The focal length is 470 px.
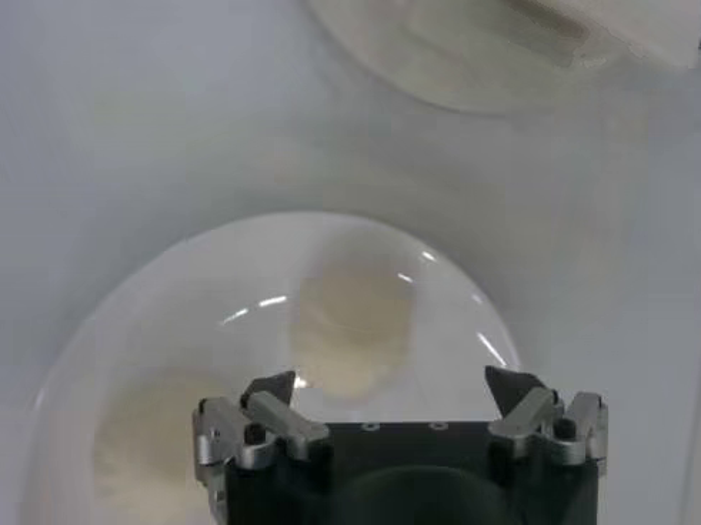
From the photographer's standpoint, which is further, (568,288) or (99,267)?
(568,288)

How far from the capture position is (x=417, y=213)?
1.100 feet

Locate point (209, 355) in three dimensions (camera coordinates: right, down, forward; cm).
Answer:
(-8.6, 5.7, 29.1)

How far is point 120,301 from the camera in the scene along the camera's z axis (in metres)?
0.266

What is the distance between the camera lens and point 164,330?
281mm

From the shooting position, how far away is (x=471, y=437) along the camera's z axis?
0.155 metres

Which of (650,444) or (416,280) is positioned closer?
(416,280)

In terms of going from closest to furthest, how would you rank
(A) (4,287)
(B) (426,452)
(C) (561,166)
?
(B) (426,452) → (A) (4,287) → (C) (561,166)

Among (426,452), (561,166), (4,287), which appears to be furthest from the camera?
(561,166)

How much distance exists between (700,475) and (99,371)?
48.2 cm

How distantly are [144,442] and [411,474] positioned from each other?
20.8 centimetres

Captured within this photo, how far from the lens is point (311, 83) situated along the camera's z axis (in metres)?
0.317

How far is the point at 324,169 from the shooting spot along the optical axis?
0.319 metres

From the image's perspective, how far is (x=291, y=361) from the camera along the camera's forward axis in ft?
0.999

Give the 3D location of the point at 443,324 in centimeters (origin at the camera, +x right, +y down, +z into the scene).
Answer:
(6.3, 4.2, 32.0)

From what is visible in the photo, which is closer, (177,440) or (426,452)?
(426,452)

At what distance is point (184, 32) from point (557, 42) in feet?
0.892

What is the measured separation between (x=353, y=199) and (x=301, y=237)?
0.176 ft

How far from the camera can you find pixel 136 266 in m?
0.288

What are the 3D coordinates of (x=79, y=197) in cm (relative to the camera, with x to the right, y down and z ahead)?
(-15.7, -3.8, 28.1)

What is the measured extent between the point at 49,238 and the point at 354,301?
182 mm

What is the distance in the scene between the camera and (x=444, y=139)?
34.1cm

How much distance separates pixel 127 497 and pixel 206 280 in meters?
0.134
